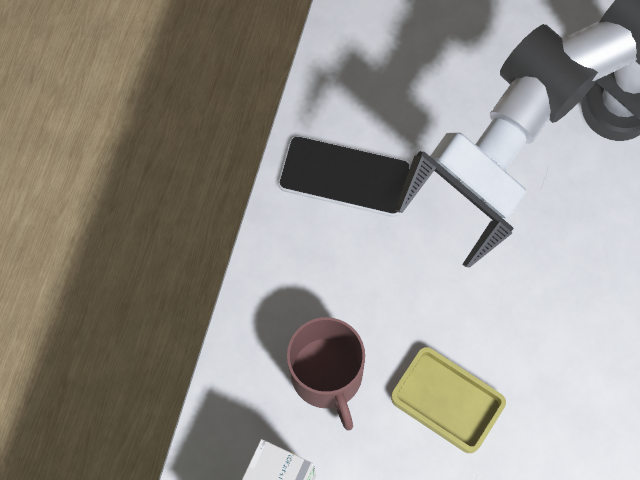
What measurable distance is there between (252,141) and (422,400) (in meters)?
0.888

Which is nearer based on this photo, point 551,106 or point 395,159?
point 551,106

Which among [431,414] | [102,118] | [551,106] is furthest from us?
[102,118]

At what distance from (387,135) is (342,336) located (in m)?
0.277

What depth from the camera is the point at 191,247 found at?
1936mm

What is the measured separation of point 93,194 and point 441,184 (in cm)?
87.0

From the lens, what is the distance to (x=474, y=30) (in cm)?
138.2

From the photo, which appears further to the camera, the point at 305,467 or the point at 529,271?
the point at 529,271

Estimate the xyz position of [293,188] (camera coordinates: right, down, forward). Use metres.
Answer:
(-0.033, -0.064, 1.309)

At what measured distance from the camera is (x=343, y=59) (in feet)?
4.498

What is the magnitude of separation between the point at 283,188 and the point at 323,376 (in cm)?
24.0

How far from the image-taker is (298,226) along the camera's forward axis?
4.272ft

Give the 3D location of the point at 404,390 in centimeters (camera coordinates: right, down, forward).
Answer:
(9.9, 17.7, 123.6)

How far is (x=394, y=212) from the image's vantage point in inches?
51.09

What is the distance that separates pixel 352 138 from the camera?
1337 millimetres

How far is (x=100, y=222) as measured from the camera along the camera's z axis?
6.406 feet

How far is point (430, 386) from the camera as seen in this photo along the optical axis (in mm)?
1237
